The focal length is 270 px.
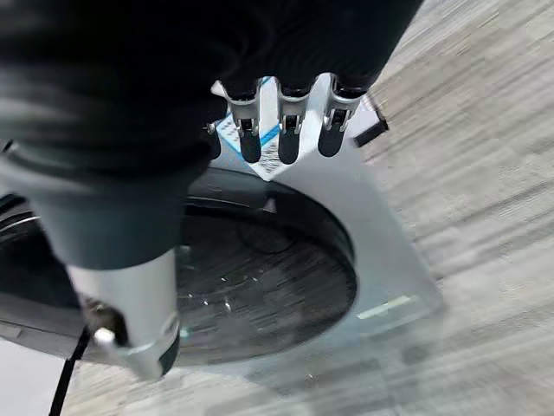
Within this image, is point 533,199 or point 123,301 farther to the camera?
point 533,199

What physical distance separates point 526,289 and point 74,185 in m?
0.632

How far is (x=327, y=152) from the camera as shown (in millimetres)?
169

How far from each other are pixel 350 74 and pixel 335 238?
0.189m

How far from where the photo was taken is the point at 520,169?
0.529m

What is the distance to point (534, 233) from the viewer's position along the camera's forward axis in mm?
476

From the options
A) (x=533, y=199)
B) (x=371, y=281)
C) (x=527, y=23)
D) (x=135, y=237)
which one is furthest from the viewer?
(x=527, y=23)

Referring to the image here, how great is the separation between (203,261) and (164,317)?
0.541 feet

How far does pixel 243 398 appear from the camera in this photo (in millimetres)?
653

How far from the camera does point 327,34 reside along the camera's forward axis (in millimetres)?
63

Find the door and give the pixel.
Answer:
[260,278]

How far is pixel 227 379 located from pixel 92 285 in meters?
0.749

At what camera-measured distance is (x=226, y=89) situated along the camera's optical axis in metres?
0.106

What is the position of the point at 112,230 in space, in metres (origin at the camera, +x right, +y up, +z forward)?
(-0.032, -0.002, 0.057)

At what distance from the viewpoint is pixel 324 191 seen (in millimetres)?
232

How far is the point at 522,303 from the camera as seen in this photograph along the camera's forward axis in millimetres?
447

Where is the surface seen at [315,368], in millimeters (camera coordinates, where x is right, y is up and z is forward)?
(110, -316, 585)

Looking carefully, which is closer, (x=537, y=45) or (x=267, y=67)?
(x=267, y=67)
